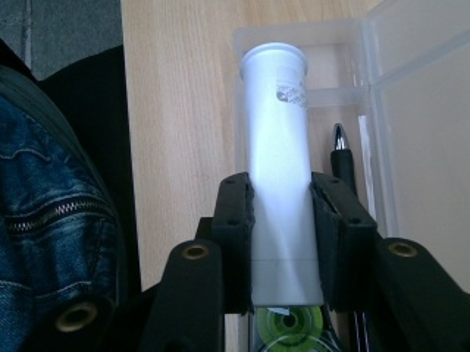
(1) What's the z-distance of the black pen from the camera? No need to be exact.
Solution: 7 inches.
(2) Report the depth value at the white tube. No need to be exact.
Solution: 4 inches.
(3) Let me know whether the white tube exceeds 0.3 inches in width.
Solution: Yep.
